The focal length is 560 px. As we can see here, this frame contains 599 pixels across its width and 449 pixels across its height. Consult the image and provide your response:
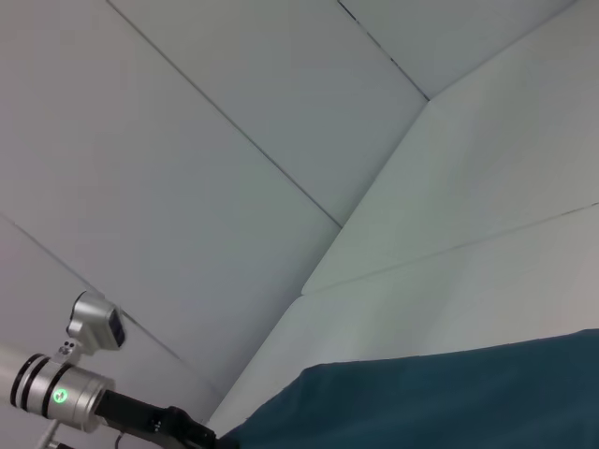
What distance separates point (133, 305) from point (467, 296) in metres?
0.587

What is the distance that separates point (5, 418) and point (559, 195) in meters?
0.793

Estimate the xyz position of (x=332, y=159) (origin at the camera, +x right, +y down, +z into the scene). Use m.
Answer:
(0.058, -0.141, 1.178)

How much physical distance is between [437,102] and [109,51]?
0.679m

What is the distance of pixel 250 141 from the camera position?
3.632ft

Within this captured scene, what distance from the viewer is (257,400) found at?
79.4 centimetres

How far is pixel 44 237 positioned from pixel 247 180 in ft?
1.202

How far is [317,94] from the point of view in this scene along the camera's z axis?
1.199 m

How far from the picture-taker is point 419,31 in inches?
47.54

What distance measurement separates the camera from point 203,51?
1.106 m

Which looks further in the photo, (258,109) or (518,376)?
(258,109)

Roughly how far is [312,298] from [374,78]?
23.04 inches

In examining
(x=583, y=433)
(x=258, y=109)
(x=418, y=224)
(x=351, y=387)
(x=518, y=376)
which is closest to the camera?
(x=583, y=433)

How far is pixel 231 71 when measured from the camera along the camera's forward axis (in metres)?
1.123

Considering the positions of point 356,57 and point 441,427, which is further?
point 356,57

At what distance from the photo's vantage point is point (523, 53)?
1.017m

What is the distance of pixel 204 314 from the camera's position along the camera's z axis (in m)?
0.992

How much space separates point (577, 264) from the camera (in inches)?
18.57

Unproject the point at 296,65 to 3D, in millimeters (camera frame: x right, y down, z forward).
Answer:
(-18, -340, 1192)

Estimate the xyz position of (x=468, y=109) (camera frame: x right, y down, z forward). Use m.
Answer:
(0.294, -0.211, 1.026)

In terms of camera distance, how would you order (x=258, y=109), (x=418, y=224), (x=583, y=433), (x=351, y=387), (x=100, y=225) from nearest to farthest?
1. (x=583, y=433)
2. (x=351, y=387)
3. (x=418, y=224)
4. (x=100, y=225)
5. (x=258, y=109)

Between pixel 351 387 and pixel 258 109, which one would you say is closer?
pixel 351 387

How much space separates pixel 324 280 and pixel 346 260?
5.3 cm
